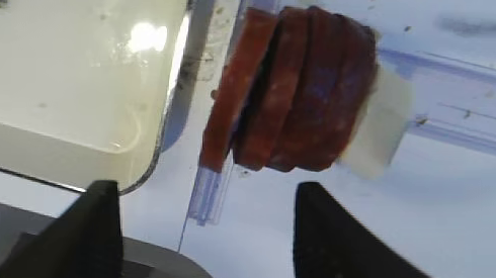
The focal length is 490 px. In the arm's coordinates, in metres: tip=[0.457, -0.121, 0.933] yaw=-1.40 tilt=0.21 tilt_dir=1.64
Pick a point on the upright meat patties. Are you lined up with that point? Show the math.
Upright meat patties: at (297, 93)
Where the gripper would land: (238, 129)
Error right in the image ≈ 0.018 m
Error up in the image ≈ 0.012 m
Image right, in the arm's axes = (cos(yaw), sin(yaw)) = (cos(-1.40), sin(-1.40)) = (0.170, -0.985)
Image up, in the arm's axes = (-sin(yaw), cos(yaw)) = (0.985, 0.170)
Move = error right × image right + error up × image up = 0.018 × (0.170, -0.985) + 0.012 × (0.985, 0.170) = (0.015, -0.016) m
New position = tip + move = (0.457, -0.121) + (0.015, -0.016) = (0.472, -0.137) m
Length of the move = √(0.015² + (-0.016)²) = 0.022 m
Lined up (within 0.02 m)? 0.022 ≥ 0.02, so no
